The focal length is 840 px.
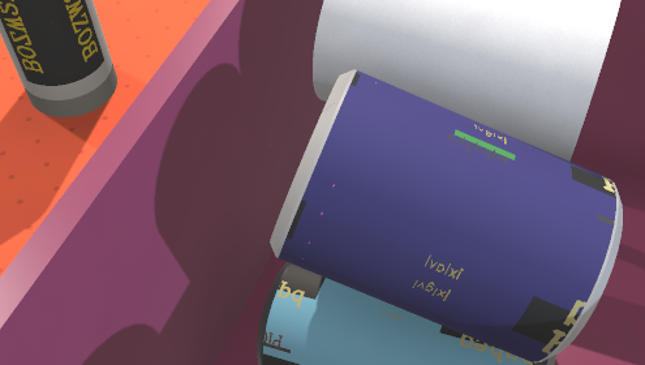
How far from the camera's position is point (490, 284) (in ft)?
0.900

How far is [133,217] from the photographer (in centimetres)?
29.8

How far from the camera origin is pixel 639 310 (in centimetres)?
42.4

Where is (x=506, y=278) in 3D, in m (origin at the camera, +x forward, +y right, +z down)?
(0.273, 0.061, 0.032)

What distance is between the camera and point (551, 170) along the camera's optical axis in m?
0.285

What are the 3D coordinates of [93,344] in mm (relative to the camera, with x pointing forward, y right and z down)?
(295, -79, 56)

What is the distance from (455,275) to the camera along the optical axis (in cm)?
27.5

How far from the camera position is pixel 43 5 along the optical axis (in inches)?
18.47

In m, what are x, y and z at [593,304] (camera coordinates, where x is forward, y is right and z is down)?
(0.274, 0.091, 0.041)

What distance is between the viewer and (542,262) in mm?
271

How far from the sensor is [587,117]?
1.521 ft

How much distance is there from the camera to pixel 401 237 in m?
0.273
